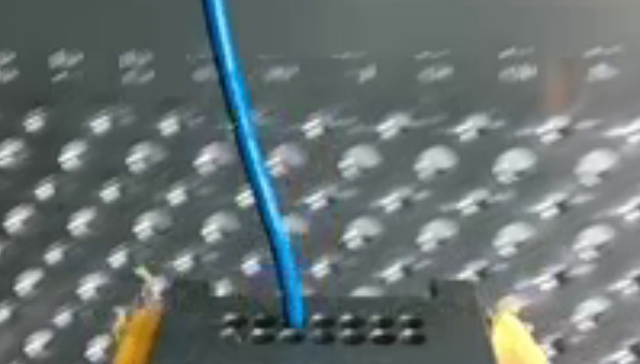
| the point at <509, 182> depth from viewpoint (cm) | 25 |
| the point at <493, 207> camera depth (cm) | 25 |
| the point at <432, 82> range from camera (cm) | 24 |
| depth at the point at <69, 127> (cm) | 27 |
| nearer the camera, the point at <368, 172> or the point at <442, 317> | point at <442, 317> |
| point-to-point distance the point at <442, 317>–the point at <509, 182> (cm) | 13 |
